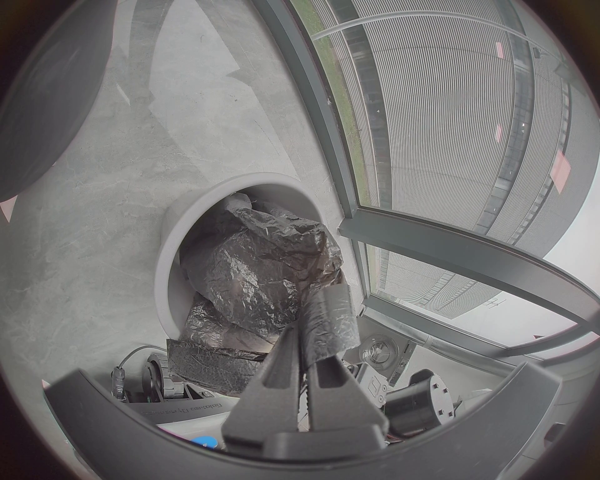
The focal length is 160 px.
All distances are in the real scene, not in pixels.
pixel (x=187, y=170) to pixel (x=334, y=229) dist = 25.4 inches
pixel (x=255, y=153) z distance from camera = 14.0 inches
camera-to-pixel (x=334, y=229) distance = 30.4 inches
pixel (x=295, y=154) range from camera = 17.7 inches
d(pixel (x=295, y=154), pixel (x=387, y=298)) = 75.2 inches
pixel (x=255, y=153) distance from pixel (x=355, y=138) = 14.8 inches
